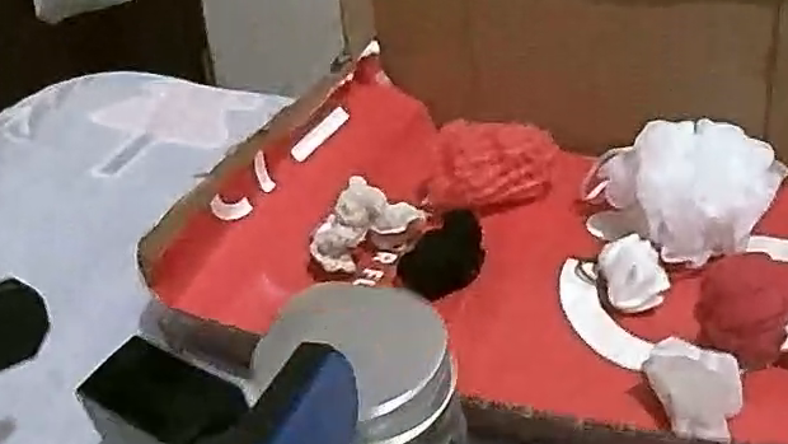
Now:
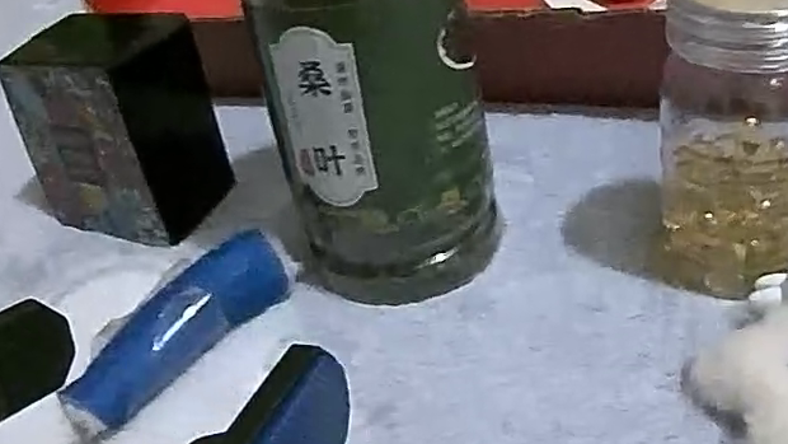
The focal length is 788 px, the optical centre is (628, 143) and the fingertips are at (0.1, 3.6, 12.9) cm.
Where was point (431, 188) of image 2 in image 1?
out of view
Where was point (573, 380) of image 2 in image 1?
out of view
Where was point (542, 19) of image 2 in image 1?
[547, 417]
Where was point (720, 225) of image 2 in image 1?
out of view
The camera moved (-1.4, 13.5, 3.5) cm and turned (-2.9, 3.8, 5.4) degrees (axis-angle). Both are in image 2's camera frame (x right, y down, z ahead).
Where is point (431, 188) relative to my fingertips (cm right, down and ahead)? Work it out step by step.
In image 1: out of view, so can't triangulate
Estimated depth ≈ 19.0 cm
Right of the camera ≈ -4.9 cm
Down from the camera ≈ 1.1 cm
Offset = (right, down, depth) - fingertips = (-4.9, 1.1, 19.0) - (0.1, 3.6, 12.9) = (-5.0, -2.5, 6.1) cm
Between the fingers? no
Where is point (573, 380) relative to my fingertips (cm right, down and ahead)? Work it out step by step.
In image 1: out of view, so can't triangulate
Estimated depth ≈ 17.6 cm
Right of the camera ≈ -1.3 cm
Down from the camera ≈ 5.5 cm
Offset = (right, down, depth) - fingertips = (-1.3, 5.5, 17.6) - (0.1, 3.6, 12.9) = (-1.4, 1.9, 4.7) cm
Between the fingers? no
